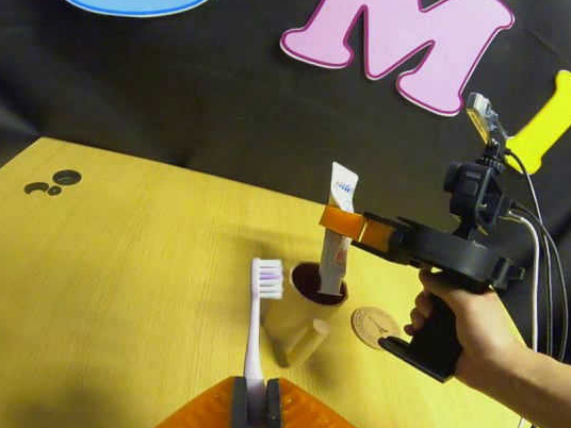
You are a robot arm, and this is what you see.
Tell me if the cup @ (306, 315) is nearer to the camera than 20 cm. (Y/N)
N
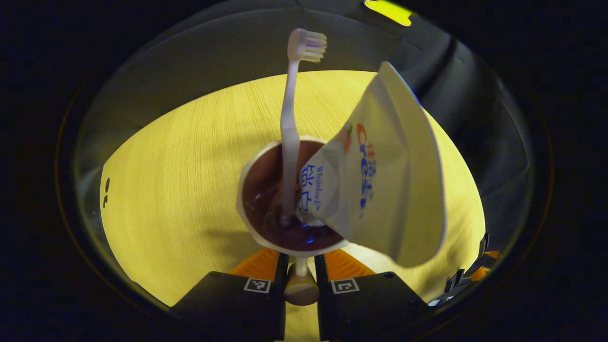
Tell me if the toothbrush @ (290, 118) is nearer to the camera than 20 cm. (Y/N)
Y
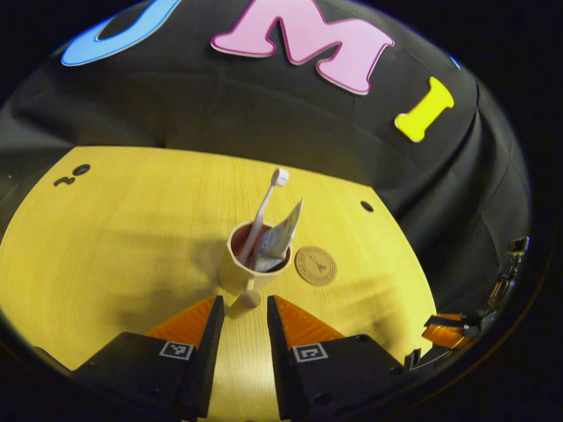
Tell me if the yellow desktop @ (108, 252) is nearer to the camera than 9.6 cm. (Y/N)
N
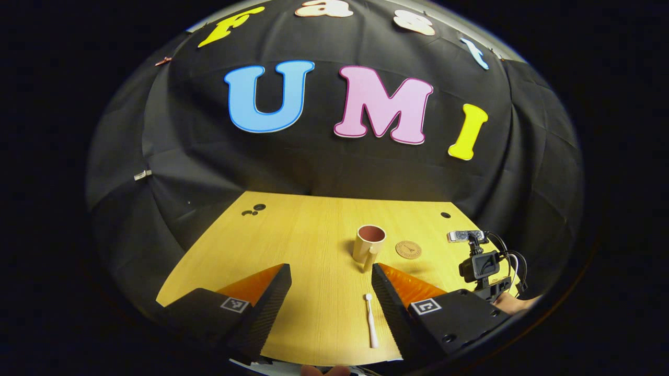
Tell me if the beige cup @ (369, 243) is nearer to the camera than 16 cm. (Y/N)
N
